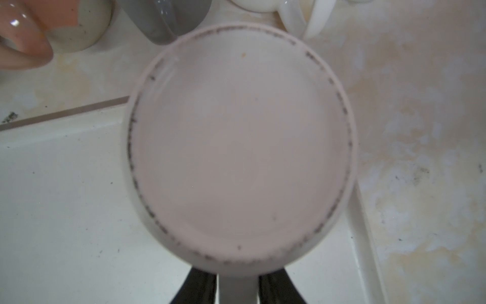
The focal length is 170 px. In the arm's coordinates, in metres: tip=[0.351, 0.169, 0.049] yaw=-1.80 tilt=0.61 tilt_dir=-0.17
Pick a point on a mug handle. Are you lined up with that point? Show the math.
Mug handle: at (321, 11)
Going straight down, the gripper lands at: (235, 221)
Error right in the image ≈ 0.053 m
Error up in the image ≈ 0.125 m
Image right, in the arm's axes = (cos(yaw), sin(yaw)) = (cos(-1.80), sin(-1.80)) = (-0.227, -0.974)
Image up, in the arm's axes = (-sin(yaw), cos(yaw)) = (0.974, -0.227)
Move = error right × image right + error up × image up = 0.053 × (-0.227, -0.974) + 0.125 × (0.974, -0.227) = (0.110, -0.080) m
Target = tip + move = (0.351, 0.169) + (0.110, -0.080) = (0.461, 0.089) m
Length of the move = √(0.110² + (-0.080)²) = 0.136 m
Lined up (within 0.02 m)? 0.136 ≥ 0.02, so no
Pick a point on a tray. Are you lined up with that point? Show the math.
Tray: at (80, 251)
Going straight down, the gripper lands at: (235, 221)
Error right in the image ≈ -0.116 m
Error up in the image ≈ -0.020 m
Image right, in the arm's axes = (cos(yaw), sin(yaw)) = (cos(-1.80), sin(-1.80)) = (-0.227, -0.974)
Image up, in the arm's axes = (-sin(yaw), cos(yaw)) = (0.974, -0.227)
Move = error right × image right + error up × image up = -0.116 × (-0.227, -0.974) + (-0.020) × (0.974, -0.227) = (0.007, 0.118) m
Target = tip + move = (0.351, 0.169) + (0.007, 0.118) = (0.358, 0.287) m
Length of the move = √(0.007² + 0.118²) = 0.118 m
Lined up (within 0.02 m)? 0.118 ≥ 0.02, so no
